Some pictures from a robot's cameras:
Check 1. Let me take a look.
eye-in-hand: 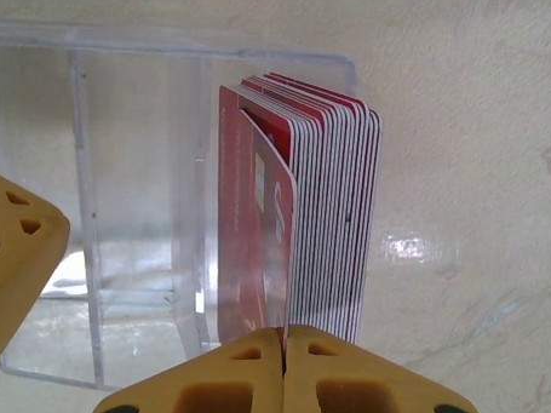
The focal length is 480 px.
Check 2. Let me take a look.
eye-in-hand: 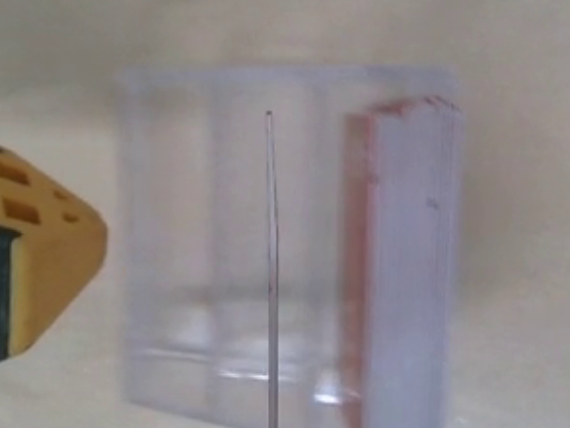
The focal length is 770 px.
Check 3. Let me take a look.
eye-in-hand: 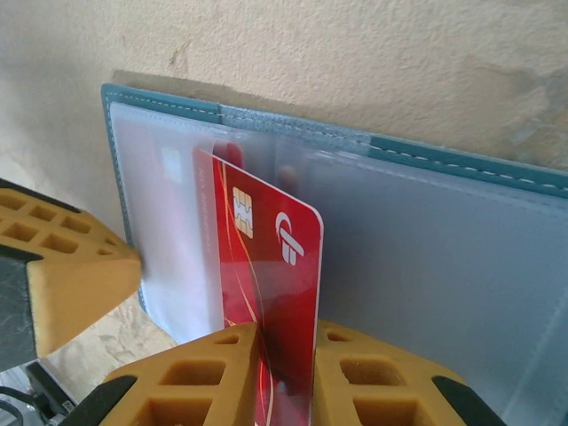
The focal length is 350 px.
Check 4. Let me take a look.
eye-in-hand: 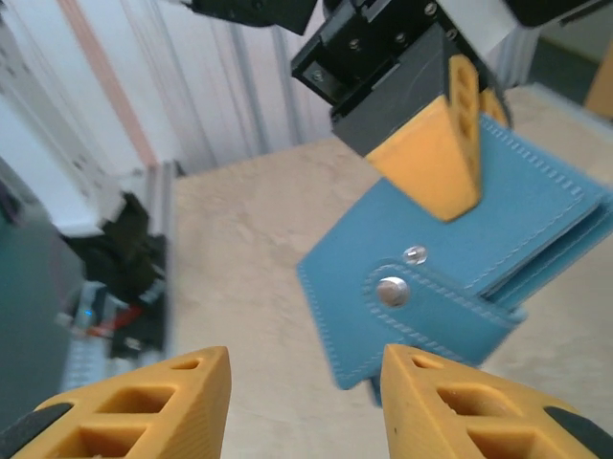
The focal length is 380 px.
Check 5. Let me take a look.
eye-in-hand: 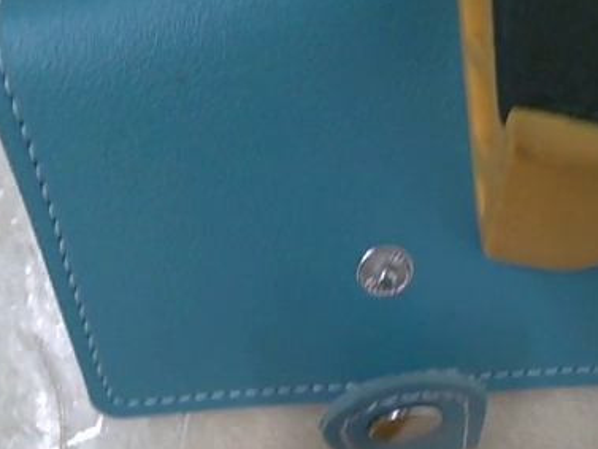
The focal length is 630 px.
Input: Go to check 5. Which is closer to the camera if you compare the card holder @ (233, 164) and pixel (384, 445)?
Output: Between the card holder @ (233, 164) and pixel (384, 445), the one closer to the camera is the card holder @ (233, 164).
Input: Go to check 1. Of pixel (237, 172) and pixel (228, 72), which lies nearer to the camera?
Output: Between pixel (237, 172) and pixel (228, 72), the one closer to the camera is pixel (237, 172).
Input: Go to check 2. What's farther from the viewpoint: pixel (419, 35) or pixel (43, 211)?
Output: Of pixel (419, 35) and pixel (43, 211), the more remote from the camera is pixel (419, 35).
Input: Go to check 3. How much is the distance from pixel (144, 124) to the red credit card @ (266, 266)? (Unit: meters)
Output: The distance of pixel (144, 124) from the red credit card @ (266, 266) is about 0.073 m.
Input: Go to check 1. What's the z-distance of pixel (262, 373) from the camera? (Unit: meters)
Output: In camera coordinates, pixel (262, 373) has a depth of 0.074 m.
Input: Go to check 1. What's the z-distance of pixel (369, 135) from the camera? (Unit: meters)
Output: The scene depth at pixel (369, 135) is 0.093 m.
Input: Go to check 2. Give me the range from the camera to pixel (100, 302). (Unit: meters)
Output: Pixel (100, 302) appears at a camera distance of 0.292 m.
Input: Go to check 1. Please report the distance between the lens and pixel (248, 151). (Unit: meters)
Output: Pixel (248, 151) has a depth from the camera of 0.118 m.
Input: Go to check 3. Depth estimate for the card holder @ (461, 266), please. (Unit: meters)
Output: Along the camera's viewing axis, the card holder @ (461, 266) is 0.075 m out.
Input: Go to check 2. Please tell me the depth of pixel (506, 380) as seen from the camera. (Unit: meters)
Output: The estimated depth of pixel (506, 380) from the camera is 0.250 m.
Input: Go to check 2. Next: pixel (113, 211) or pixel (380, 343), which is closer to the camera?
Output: Of the two, pixel (113, 211) and pixel (380, 343), the one nearest the camera is pixel (380, 343).
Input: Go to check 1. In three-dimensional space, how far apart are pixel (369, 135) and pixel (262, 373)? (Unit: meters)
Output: Pixel (369, 135) and pixel (262, 373) are 0.048 m apart.
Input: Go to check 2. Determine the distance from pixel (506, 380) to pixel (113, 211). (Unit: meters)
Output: A string stretched from pixel (506, 380) to pixel (113, 211) would measure 0.151 m.
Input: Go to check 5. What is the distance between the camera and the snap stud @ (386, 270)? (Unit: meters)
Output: Measured from the camera, the snap stud @ (386, 270) is 0.096 m away.
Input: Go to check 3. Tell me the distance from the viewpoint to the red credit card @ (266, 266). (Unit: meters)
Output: The camera is separated from the red credit card @ (266, 266) by 0.081 m.
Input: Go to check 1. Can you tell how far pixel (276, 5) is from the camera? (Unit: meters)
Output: The range from the camera to pixel (276, 5) is 0.156 m.
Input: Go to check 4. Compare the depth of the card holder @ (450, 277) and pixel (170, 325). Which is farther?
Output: Of the card holder @ (450, 277) and pixel (170, 325), the camera is farther from pixel (170, 325).
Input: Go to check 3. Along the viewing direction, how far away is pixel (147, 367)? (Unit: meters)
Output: Seen from the camera, pixel (147, 367) lies at a depth of 0.067 m.
